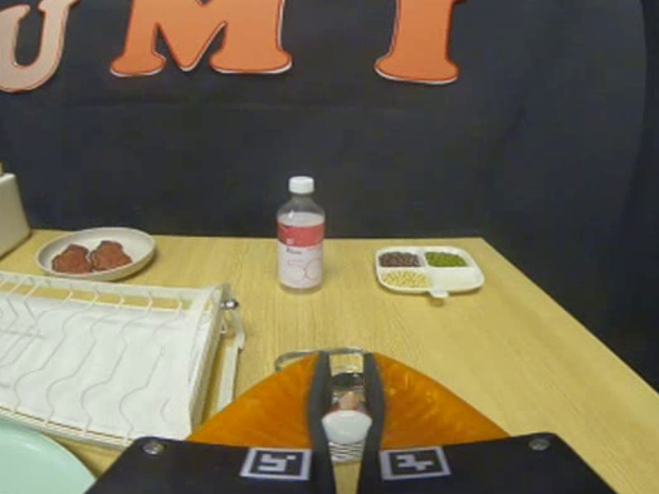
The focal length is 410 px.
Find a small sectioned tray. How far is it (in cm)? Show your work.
Position in the image: (431, 270)
Opposite edges: (376, 271), (481, 271)
Span in pixels = 481 - 376 = 105 px
True span ≈ 15.4 cm
Depth = focal length * true span / span in pixels = 410 * 15.4 / 105 = 60.1 cm
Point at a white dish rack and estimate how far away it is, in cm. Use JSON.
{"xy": [68, 355], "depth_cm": 34.0}
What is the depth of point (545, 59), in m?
0.67
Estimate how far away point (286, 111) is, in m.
0.69
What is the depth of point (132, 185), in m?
0.72
